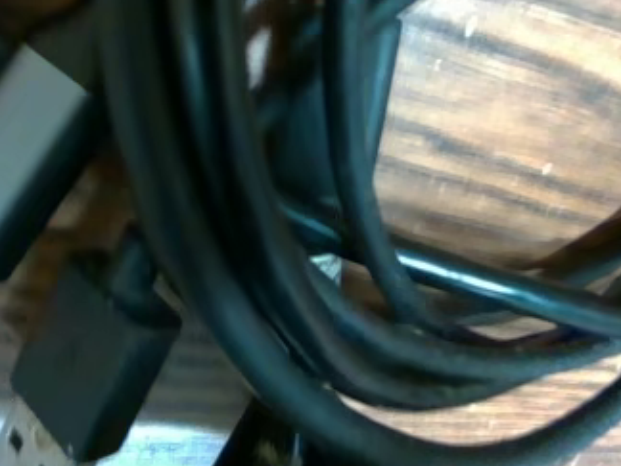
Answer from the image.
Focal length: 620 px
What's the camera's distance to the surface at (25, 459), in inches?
approximately 2.9 in
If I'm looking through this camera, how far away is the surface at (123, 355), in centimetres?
approximately 6.7 cm
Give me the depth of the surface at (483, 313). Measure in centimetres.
approximately 9.6 cm
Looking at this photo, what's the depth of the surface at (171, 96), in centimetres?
approximately 5.5 cm
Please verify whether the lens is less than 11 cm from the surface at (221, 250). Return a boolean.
true
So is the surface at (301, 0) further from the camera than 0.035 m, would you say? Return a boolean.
true
